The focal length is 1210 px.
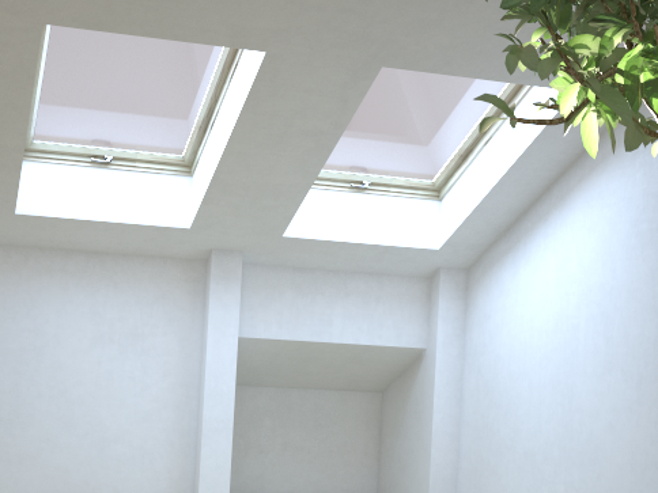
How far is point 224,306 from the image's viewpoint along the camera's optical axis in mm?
7657

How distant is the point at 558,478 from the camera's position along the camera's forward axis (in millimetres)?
6785

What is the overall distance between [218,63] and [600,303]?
7.96 ft

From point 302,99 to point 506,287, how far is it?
6.98 ft

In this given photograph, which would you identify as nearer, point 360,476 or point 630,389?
point 630,389

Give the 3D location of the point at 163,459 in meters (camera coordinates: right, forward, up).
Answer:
(-1.06, 7.62, -1.37)

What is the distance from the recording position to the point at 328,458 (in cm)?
882

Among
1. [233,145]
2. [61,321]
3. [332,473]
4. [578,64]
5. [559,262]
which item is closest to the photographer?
[578,64]

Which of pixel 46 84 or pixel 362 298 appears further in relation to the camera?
pixel 362 298

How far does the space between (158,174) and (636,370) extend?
3064 millimetres

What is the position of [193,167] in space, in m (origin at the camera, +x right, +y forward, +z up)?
(-0.82, 7.35, 0.47)

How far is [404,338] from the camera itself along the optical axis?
26.8 ft

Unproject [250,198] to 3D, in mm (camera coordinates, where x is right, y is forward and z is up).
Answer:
(-461, 7117, 275)

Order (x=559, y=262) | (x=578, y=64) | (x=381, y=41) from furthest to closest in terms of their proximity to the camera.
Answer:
(x=559, y=262)
(x=381, y=41)
(x=578, y=64)

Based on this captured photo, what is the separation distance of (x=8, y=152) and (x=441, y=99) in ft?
8.01

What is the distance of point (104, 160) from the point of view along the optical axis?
7241 mm

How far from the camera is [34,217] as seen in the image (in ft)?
23.5

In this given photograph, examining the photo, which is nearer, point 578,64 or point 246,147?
point 578,64

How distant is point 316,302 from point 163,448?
1396mm

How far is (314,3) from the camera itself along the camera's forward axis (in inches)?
218

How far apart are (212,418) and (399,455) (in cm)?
163

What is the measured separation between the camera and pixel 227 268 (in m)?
7.68

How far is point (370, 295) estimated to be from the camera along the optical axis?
814 cm
